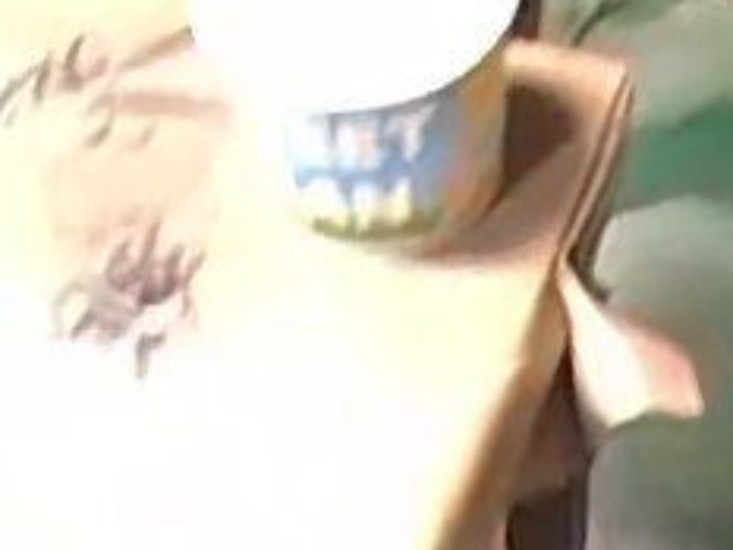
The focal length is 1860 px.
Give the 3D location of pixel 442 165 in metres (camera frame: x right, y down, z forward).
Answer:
(0.022, -0.032, 0.545)

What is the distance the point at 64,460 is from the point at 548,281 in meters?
0.153

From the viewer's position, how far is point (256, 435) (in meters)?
0.558

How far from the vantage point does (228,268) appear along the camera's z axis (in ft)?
1.865

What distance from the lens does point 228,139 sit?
606mm

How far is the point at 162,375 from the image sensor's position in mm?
553

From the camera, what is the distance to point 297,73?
595mm

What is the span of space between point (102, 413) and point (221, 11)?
132mm

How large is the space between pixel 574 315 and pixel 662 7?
1.284m

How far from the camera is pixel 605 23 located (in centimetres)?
176.5

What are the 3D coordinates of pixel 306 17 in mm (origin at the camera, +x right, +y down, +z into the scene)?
(-19, -81, 586)

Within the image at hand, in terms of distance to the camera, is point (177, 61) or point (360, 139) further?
point (177, 61)

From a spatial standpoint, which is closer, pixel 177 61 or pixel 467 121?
pixel 467 121

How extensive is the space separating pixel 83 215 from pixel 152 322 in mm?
59

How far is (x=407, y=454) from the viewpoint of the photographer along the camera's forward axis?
566mm

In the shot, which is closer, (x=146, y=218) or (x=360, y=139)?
(x=360, y=139)

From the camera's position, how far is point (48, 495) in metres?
0.543

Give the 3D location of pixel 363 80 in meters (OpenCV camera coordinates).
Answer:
(-0.001, -0.063, 0.599)

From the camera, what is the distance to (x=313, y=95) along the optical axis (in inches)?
23.48

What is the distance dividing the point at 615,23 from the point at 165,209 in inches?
48.72
